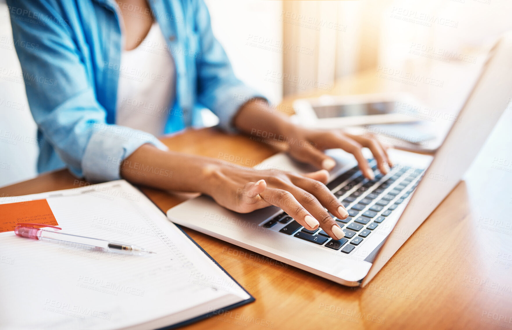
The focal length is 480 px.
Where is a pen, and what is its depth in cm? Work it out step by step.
Location: (74, 239)
Edge pixels: (15, 227), (155, 252)
Span in the image = sqrt((155 - 15)**2 + (252 - 227)**2) = 142 px
Physical span ~ 14.2 cm
Depth = focal length * physical span / span in the image = 480 * 14.2 / 142 = 48.0 cm
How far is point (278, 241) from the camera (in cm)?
48.4
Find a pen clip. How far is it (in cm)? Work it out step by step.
Location: (35, 224)
Edge pixels: (16, 223), (61, 228)
Span in the image = sqrt((61 - 16)**2 + (228 - 223)**2) = 45 px
Physical span ~ 4.7 cm
Depth = focal length * physical span / span in the image = 480 * 4.7 / 45 = 50.1 cm
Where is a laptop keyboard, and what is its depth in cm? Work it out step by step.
Location: (358, 205)
Edge pixels: (282, 233), (424, 170)
Span in the image = sqrt((424 - 282)**2 + (233 - 170)**2) = 155 px
Physical span ~ 18.3 cm
Depth = focal length * physical span / span in the image = 480 * 18.3 / 155 = 56.7 cm
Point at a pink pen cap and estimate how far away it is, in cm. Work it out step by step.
Location: (30, 229)
Edge pixels: (14, 231), (61, 228)
Span in the image = sqrt((61 - 14)**2 + (231 - 228)**2) = 47 px
Physical span ~ 4.8 cm
Depth = focal length * physical span / span in the image = 480 * 4.8 / 47 = 49.0 cm
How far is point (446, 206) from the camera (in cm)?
57.2
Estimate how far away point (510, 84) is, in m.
0.477
